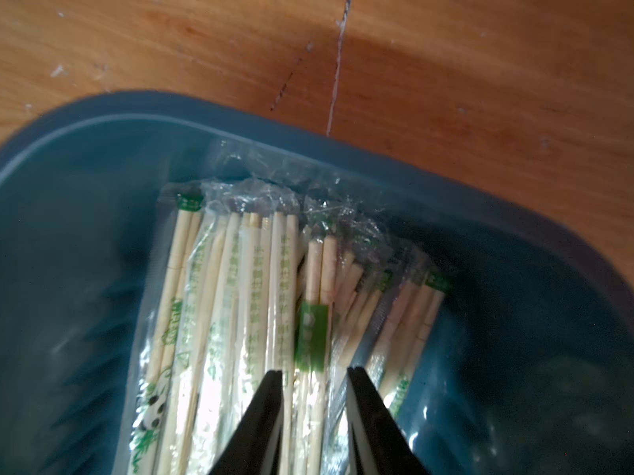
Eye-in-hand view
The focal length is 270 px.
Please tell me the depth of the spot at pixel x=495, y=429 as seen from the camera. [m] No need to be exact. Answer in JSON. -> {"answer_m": 0.09}
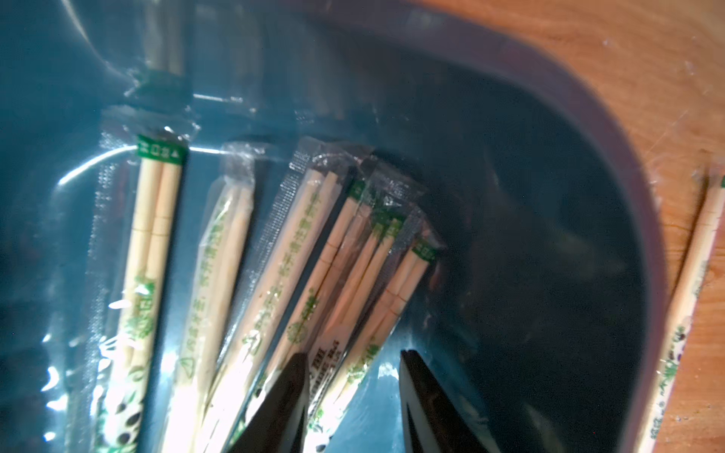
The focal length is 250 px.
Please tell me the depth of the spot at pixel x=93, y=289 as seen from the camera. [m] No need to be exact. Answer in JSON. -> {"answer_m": 0.08}
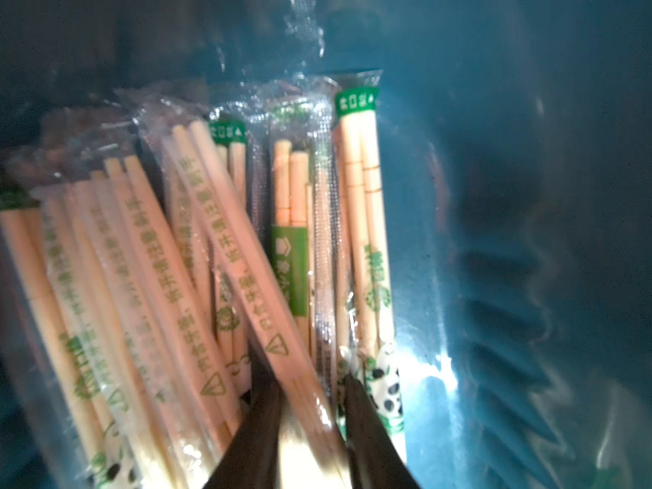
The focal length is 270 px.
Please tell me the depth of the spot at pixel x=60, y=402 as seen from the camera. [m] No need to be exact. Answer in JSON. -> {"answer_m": 0.08}
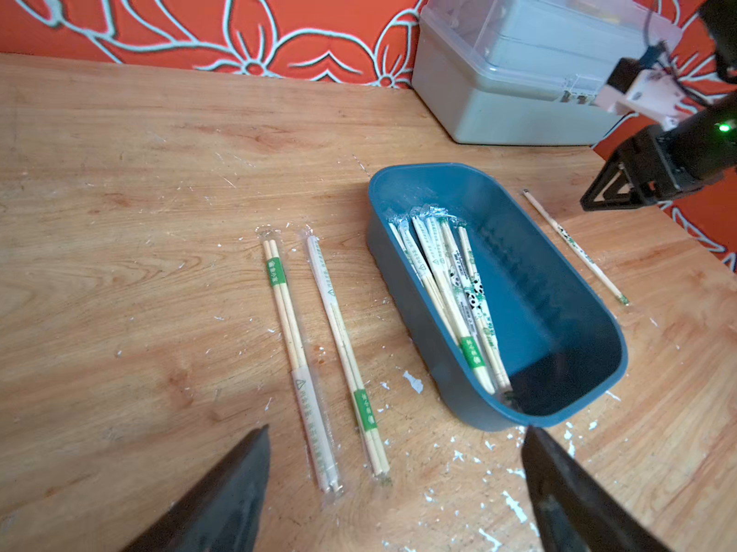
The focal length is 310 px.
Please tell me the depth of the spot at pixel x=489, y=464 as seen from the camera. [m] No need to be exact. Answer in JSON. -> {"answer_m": 0.23}
